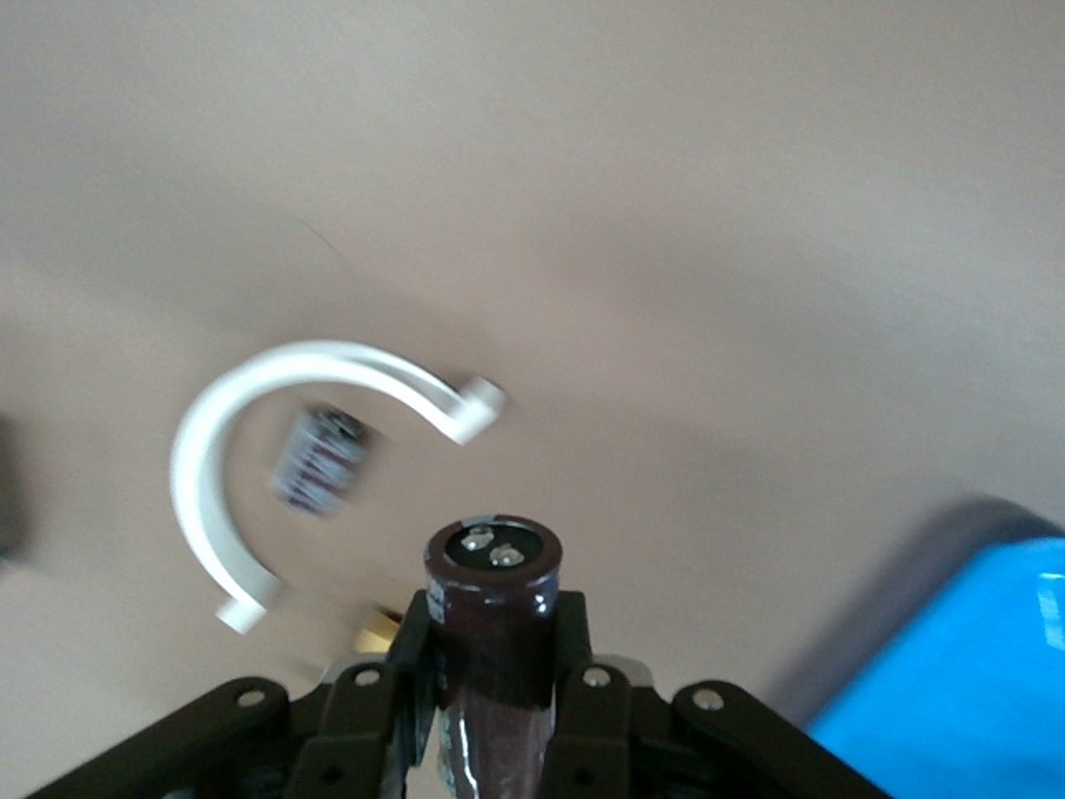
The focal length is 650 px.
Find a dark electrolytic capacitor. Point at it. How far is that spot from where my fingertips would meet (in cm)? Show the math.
Where the fingertips would meet: pixel (497, 650), depth ≈ 16.4 cm
Dark electrolytic capacitor: pixel (323, 453), depth ≈ 30.3 cm
Ahead = object depth − fingertip depth = 30.3 − 16.4 = 13.9 cm
Right of the fingertips ≈ -9.0 cm
Down from the fingertips ≈ -4.0 cm
Total distance = √(ahead² + right² + down²) = √(13.9² + (-9.0)² + (-4.0)²) = 17.0 cm
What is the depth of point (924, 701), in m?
0.377
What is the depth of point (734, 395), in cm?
31.3
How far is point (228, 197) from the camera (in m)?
0.288
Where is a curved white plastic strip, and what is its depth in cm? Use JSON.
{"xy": [460, 415], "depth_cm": 29.8}
